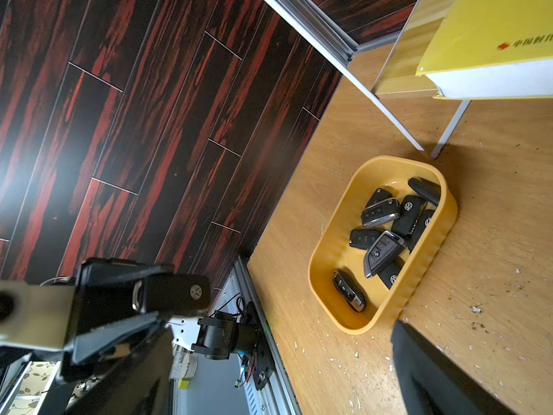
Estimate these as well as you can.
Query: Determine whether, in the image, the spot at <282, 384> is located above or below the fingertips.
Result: Below
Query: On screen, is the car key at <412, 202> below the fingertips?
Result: No
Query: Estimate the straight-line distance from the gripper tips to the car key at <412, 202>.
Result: 337 millimeters
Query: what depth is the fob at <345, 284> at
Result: 403 millimeters
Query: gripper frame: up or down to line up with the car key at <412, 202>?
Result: Down
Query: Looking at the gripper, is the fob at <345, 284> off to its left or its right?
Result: Right
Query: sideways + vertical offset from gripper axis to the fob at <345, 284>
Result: 117 millimeters to the right, 206 millimeters down
